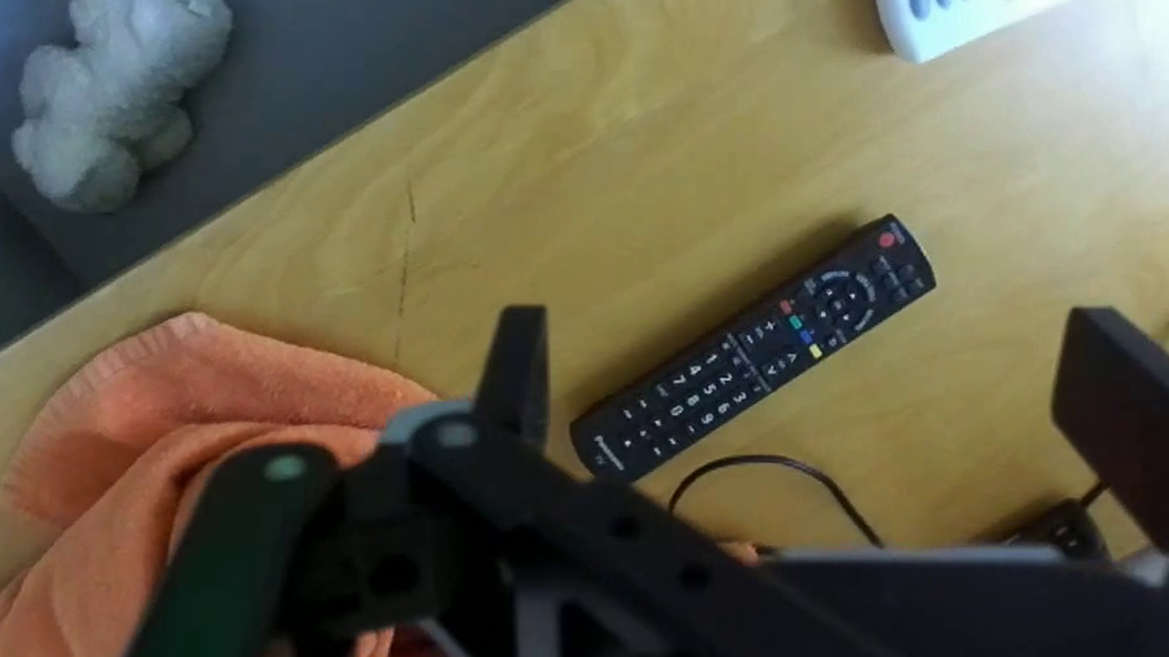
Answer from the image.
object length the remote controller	21 centimetres
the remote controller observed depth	50 centimetres
